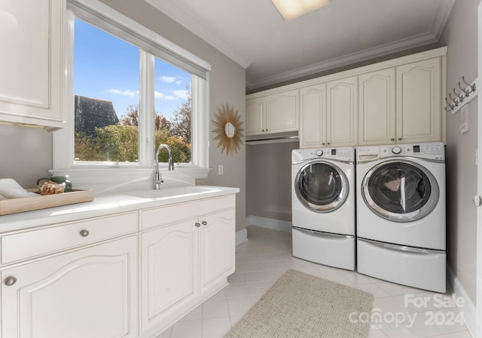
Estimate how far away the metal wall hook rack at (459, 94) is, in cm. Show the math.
Opposite edges: (475, 78), (448, 111)
Physical size ≈ 31.9 cm
Apparent size = √((475 − 448)² + (111 − 78)²) = 43 px
Focal length ≈ 210 px
Depth = focal length × physical size ÷ apparent size = 210 × 31.9 ÷ 43 = 155.8 cm
